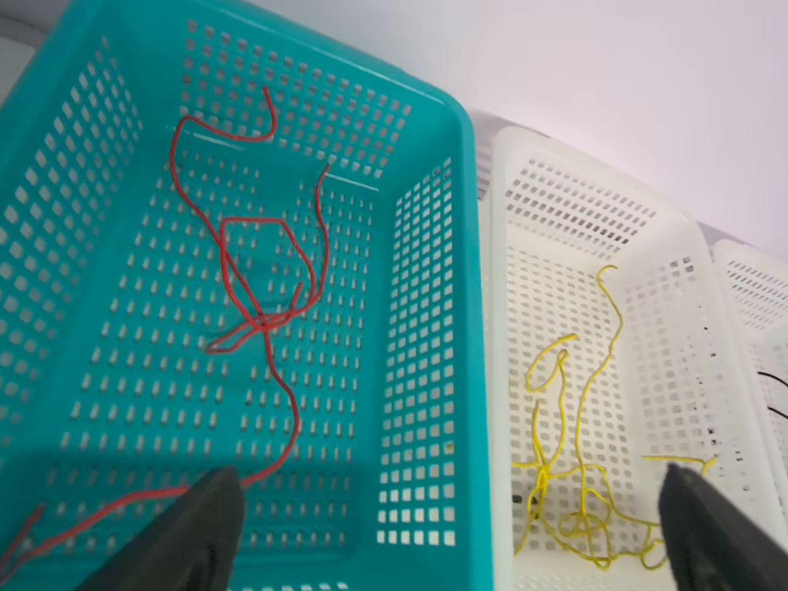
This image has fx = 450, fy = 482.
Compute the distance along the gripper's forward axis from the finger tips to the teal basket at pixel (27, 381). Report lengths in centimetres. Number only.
12.3

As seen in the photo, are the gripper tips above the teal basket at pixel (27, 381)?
no

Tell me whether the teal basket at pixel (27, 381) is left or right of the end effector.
left

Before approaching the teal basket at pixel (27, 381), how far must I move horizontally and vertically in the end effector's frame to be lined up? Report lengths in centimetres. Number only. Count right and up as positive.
-22.3, -8.1

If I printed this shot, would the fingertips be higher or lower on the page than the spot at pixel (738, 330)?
lower

